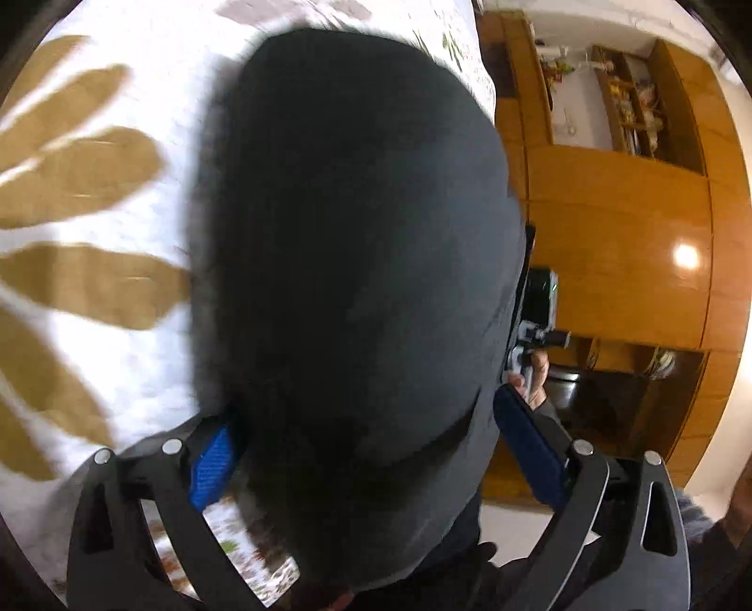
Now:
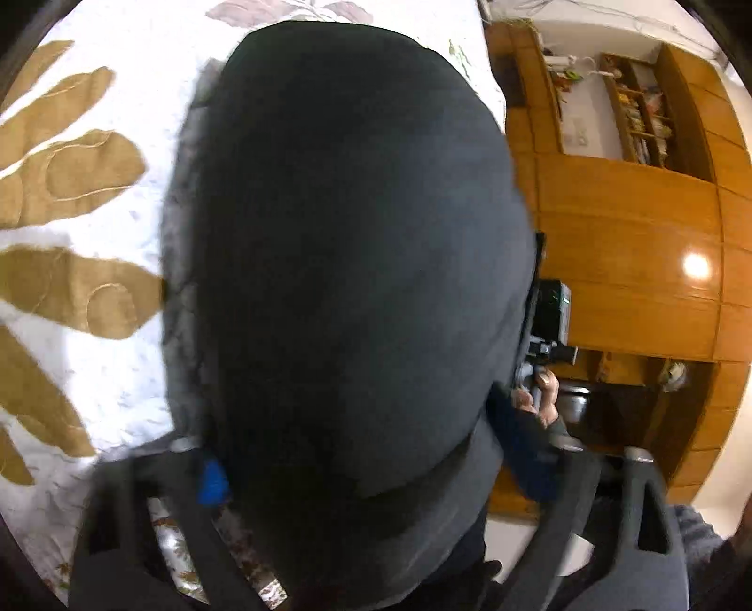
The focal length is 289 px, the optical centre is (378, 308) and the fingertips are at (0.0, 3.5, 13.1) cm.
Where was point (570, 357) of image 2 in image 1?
[562, 342]
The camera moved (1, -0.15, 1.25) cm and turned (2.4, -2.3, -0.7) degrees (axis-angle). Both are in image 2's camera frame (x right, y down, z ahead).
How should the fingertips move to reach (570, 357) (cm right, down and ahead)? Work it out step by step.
In image 1: (562, 342)
Lens distortion: too large to triangulate
Estimated depth ≈ 27.9 cm
Right of the camera ≈ 22.4 cm
Down from the camera ≈ 5.8 cm
Offset = (right, down, depth) - fingertips = (22.4, 5.8, 27.9) - (0.0, 3.5, 13.1) = (22.4, 2.3, 14.8) cm
Is that point where the fingertips would close? no
